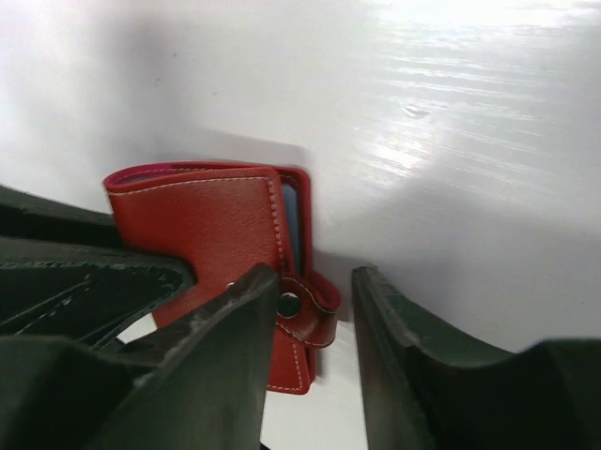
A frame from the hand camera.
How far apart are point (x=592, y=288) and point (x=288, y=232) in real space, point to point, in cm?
Close to 9.7 centimetres.
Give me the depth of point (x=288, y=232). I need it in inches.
Estimated at 6.0 inches.
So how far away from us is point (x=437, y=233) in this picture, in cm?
Maybe 12.8 centimetres.
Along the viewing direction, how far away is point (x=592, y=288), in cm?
Point (x=592, y=288) sits about 10.6 centimetres away.
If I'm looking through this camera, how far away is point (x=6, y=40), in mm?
About 256 millimetres from the camera.
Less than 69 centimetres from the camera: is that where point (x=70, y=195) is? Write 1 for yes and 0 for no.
1
